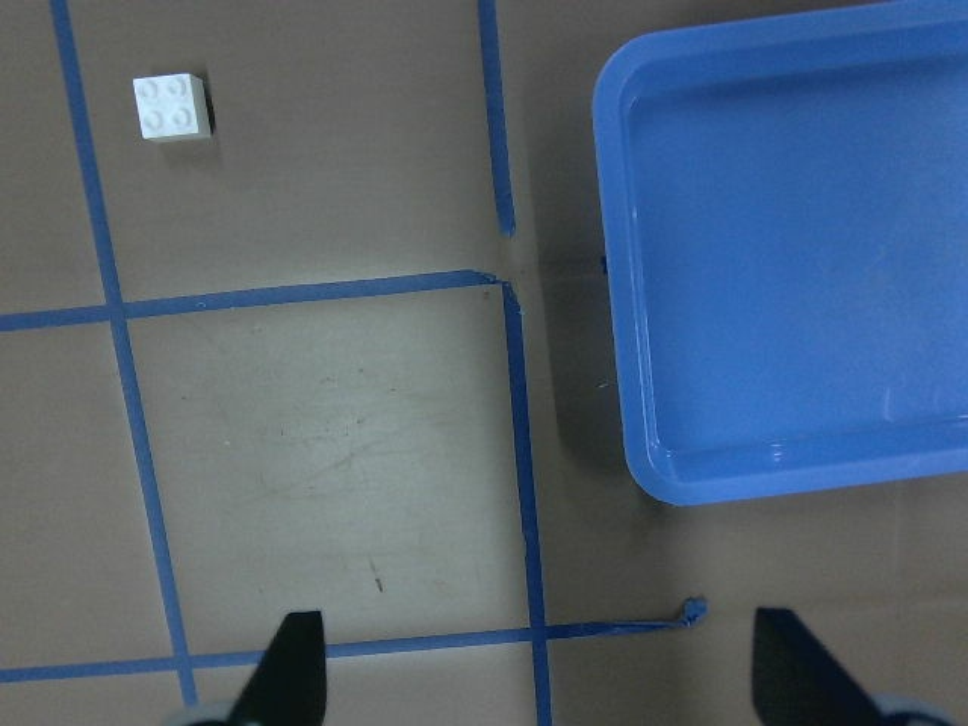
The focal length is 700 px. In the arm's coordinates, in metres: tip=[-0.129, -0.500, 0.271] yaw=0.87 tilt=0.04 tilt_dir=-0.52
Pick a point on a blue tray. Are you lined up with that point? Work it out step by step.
Blue tray: at (784, 155)
Spot straight below the gripper: (507, 389)
Gap right in the picture ≈ 0.163 m
Gap up in the picture ≈ 0.137 m
Picture right, in the arm's axes = (cos(yaw), sin(yaw)) = (cos(0.87), sin(0.87)) = (0.645, 0.764)
Picture up, in the arm's axes = (-sin(yaw), cos(yaw)) = (-0.764, 0.645)
Move = gap right * picture right + gap up * picture up = 0.163 * (0.645, 0.764) + 0.137 * (-0.764, 0.645) = (0.000, 0.213) m
New position = tip + move = (-0.129, -0.500) + (0.000, 0.213) = (-0.129, -0.287) m
Distance to move = sqrt(0.000^2 + 0.213^2) = 0.213 m
Lined up (within 0.02 m)? 0.213 >= 0.02, so no
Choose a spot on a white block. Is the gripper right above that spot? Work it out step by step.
White block: at (173, 114)
Spot straight below the gripper: (507, 389)
Gap right in the picture ≈ -0.182 m
Gap up in the picture ≈ 0.164 m
Picture right, in the arm's axes = (cos(yaw), sin(yaw)) = (cos(0.87), sin(0.87)) = (0.645, 0.764)
Picture up, in the arm's axes = (-sin(yaw), cos(yaw)) = (-0.764, 0.645)
Move = gap right * picture right + gap up * picture up = -0.182 * (0.645, 0.764) + 0.164 * (-0.764, 0.645) = (-0.243, -0.033) m
New position = tip + move = (-0.129, -0.500) + (-0.243, -0.033) = (-0.372, -0.533) m
Distance to move = sqrt((-0.243)^2 + (-0.033)^2) = 0.245 m
Lined up (within 0.02 m)? 0.245 >= 0.02, so no
